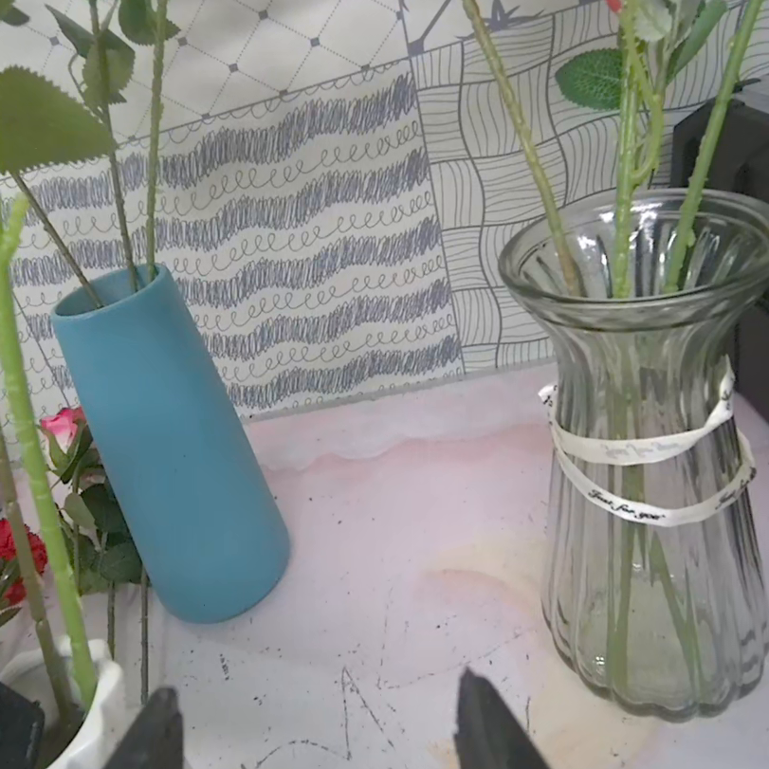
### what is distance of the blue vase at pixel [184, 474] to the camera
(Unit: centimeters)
The camera is 37.8 centimeters from the blue vase at pixel [184, 474].

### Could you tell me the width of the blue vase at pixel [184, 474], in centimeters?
8.5 centimeters, roughly.

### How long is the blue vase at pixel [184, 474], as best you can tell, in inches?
Maybe 8.7 inches.

